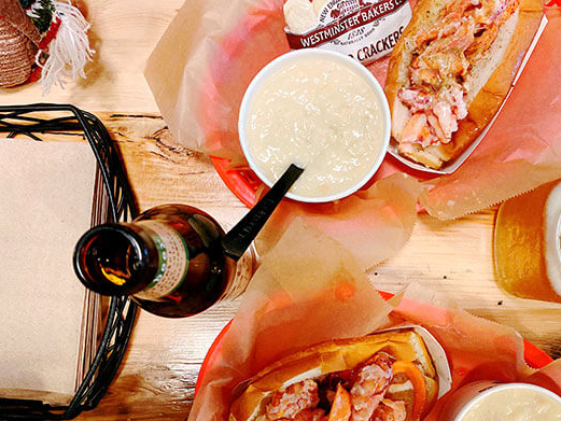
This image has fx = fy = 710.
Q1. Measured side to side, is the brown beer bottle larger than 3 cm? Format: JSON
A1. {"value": true}

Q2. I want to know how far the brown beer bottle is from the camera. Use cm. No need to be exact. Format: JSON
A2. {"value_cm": 35}

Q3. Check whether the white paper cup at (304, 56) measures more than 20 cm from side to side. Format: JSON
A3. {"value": false}

